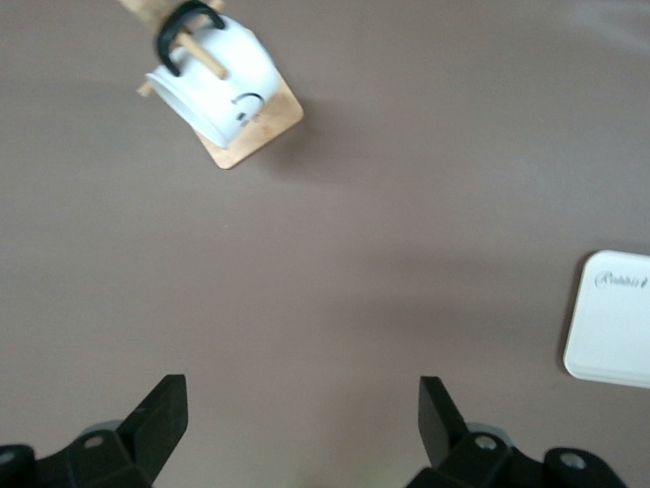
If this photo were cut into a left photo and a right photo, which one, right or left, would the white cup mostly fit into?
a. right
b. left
b
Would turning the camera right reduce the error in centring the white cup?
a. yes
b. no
b
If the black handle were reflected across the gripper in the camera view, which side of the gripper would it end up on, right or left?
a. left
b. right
b
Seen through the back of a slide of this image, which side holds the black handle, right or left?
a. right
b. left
a
